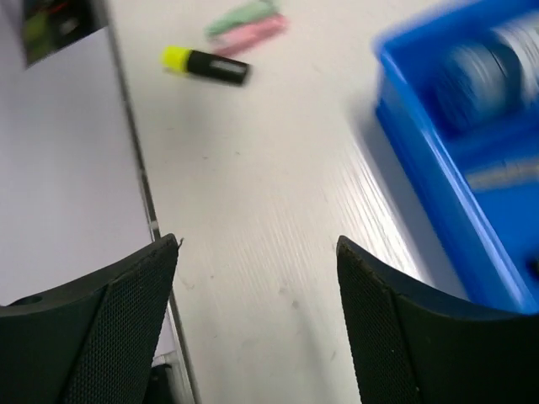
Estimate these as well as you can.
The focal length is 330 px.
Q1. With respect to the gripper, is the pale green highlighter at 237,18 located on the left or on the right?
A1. left

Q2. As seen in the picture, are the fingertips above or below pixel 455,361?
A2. above

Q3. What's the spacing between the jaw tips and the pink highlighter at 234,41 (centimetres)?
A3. 29.5 cm

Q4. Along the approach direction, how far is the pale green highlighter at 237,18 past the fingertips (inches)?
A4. 12.3 in

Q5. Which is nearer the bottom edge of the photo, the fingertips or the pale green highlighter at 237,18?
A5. the fingertips

